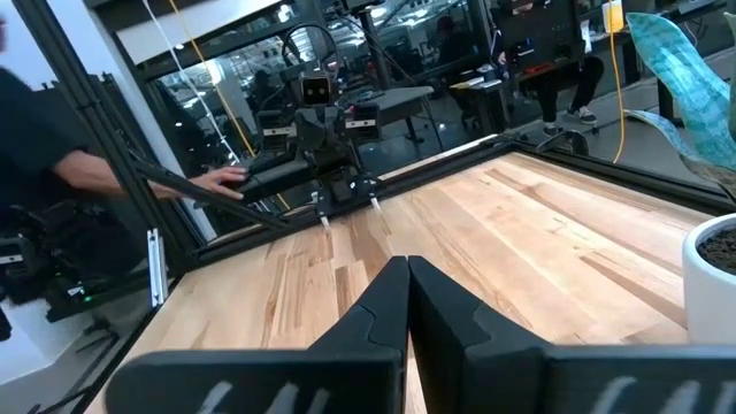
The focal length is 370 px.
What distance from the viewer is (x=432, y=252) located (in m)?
0.507

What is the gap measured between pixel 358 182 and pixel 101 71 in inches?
119.86

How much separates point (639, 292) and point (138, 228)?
2.588 ft

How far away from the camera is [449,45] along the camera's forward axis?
3311 mm

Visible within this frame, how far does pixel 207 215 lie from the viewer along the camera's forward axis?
0.835 m

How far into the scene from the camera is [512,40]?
2.199 metres

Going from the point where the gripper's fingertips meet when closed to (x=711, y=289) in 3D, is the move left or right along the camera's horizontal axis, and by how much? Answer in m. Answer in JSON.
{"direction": "right", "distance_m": 0.186}

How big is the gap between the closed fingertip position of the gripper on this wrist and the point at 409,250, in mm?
426

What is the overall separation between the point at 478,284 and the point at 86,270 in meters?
0.808

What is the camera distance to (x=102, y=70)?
2.814 meters

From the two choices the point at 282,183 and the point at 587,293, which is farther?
the point at 282,183

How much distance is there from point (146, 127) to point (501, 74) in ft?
9.234

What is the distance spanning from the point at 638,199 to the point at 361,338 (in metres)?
0.517

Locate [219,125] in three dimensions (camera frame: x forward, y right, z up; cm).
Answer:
(335.7, -140.9, 74.8)

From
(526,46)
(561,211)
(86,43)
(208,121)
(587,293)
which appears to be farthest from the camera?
(208,121)

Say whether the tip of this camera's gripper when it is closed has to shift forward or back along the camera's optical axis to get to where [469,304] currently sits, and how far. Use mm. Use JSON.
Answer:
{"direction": "back", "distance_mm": 35}

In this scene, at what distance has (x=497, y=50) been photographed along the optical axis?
90.07 inches

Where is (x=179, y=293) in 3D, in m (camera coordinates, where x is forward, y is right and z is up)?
(0.665, -0.350, -0.152)

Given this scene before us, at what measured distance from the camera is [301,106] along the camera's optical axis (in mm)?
628

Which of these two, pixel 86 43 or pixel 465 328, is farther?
pixel 86 43

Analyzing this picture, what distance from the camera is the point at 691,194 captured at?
1.376 ft

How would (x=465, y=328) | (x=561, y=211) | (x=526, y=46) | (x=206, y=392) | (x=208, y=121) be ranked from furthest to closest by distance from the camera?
(x=208, y=121) → (x=526, y=46) → (x=561, y=211) → (x=465, y=328) → (x=206, y=392)

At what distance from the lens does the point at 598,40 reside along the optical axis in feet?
7.979

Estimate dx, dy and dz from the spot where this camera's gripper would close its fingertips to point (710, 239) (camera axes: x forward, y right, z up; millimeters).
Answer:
(137, 213, -2)

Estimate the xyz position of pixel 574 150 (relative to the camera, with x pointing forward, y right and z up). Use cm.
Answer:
(65.1, 34.9, 10.3)

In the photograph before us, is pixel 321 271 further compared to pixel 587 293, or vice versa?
pixel 321 271

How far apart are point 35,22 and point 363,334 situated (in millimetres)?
823
